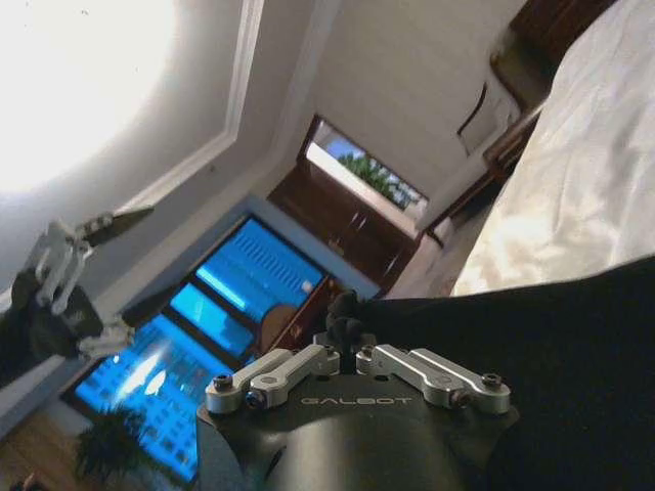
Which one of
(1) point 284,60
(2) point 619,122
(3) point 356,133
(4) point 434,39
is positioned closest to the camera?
(2) point 619,122

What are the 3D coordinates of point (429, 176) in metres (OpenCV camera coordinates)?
(1.196, -0.815, 4.493)

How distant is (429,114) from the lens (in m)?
4.005

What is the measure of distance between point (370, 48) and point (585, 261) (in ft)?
13.119

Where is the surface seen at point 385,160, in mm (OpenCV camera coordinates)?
(731, -1038, 4676)

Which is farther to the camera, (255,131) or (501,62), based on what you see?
(255,131)

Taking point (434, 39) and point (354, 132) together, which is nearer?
point (434, 39)

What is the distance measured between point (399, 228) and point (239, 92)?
273.2 centimetres

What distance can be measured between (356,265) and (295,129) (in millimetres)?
1915

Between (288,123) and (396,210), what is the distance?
6.219 feet

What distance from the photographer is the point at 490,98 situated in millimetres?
3395

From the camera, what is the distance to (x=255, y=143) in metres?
4.706

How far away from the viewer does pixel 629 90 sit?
63.8cm

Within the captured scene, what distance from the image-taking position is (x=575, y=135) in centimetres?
70.4

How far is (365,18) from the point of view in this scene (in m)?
3.733

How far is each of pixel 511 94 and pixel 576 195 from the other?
262.4cm

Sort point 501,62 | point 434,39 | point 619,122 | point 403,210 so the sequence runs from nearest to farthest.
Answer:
point 619,122, point 501,62, point 434,39, point 403,210

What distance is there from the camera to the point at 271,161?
510.4 centimetres

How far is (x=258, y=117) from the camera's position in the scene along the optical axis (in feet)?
14.194

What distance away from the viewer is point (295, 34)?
12.557ft

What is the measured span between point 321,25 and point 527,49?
6.560 feet

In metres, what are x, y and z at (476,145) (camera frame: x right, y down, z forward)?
(1.484, -0.998, 3.853)

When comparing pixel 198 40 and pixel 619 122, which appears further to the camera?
pixel 198 40
